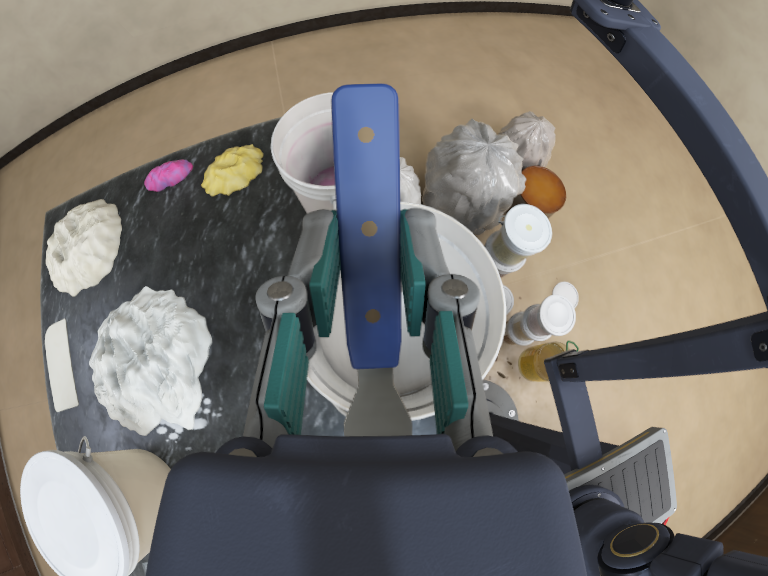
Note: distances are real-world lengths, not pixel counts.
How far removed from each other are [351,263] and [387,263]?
0.045 feet

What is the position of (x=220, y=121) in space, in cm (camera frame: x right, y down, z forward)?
(-84.3, -85.9, 165.5)

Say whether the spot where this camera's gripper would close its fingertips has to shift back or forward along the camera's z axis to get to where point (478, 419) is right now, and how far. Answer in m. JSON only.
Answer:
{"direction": "back", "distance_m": 0.056}

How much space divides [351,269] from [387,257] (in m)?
0.014

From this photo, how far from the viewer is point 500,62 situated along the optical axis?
180.5 centimetres

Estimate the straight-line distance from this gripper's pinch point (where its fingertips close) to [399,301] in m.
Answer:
0.023

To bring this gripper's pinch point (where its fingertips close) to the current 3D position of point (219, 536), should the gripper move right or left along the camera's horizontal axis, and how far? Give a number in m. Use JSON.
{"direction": "left", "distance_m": 0.019}

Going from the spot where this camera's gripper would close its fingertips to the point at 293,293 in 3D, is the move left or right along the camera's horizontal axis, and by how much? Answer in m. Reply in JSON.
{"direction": "left", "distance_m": 0.020}

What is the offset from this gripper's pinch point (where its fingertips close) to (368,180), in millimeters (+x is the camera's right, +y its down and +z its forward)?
(0, -28, -4)

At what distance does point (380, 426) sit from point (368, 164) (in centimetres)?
12.1

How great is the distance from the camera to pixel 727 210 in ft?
0.488

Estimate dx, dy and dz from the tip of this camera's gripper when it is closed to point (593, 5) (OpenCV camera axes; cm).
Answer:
(12.7, -15.2, 1.1)

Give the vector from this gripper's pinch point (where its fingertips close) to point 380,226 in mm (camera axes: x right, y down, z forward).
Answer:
(4, -12, 1)

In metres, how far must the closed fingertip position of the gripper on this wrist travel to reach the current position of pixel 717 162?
0.203

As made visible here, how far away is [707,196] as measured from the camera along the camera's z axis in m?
1.663

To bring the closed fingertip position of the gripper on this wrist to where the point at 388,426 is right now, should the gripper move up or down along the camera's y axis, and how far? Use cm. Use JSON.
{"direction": "down", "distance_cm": 7.9}

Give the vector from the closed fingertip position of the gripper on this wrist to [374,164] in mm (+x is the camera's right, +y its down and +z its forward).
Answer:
(2, -34, -6)

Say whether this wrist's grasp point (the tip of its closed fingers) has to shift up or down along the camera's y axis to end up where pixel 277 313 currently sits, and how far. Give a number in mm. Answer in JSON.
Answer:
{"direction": "down", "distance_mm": 18}

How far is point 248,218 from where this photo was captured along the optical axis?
58.4 centimetres

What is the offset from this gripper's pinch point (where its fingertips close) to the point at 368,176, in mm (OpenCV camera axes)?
(0, -29, -5)
